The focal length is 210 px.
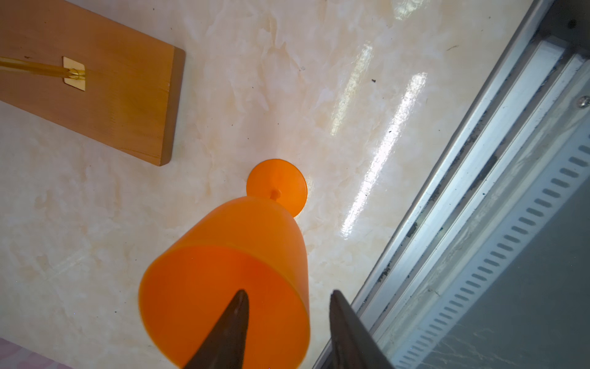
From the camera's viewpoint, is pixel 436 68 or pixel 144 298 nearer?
pixel 144 298

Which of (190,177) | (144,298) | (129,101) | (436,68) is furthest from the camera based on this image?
(190,177)

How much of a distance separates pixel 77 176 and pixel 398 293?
1.517 feet

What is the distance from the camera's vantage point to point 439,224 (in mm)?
239

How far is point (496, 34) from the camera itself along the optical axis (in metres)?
0.179

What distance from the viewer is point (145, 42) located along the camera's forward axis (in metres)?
0.199

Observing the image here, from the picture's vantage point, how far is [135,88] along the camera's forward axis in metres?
0.215

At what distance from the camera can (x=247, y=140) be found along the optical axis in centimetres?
23.7

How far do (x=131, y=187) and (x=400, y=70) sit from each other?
34.4cm

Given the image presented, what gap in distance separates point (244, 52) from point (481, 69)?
0.732 feet

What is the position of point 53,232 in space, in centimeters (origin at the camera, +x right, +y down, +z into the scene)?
(-36.8, 7.0, 32.5)

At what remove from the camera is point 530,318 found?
0.255 meters

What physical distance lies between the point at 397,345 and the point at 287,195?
26.5 cm

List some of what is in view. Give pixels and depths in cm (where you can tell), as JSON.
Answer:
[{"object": "aluminium rail", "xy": [478, 191], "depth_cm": 22.2}, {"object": "orange wine glass", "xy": [249, 230]}]

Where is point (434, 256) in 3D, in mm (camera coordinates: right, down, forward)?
(180, 82, 251)

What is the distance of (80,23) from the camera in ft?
0.659

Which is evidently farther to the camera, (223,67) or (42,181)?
(42,181)

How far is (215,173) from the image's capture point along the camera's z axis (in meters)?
0.256
